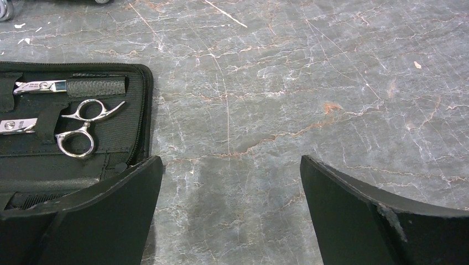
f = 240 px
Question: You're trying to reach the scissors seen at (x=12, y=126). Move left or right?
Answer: left

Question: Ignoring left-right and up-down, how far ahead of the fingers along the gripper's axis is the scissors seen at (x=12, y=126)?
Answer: approximately 2.1 in

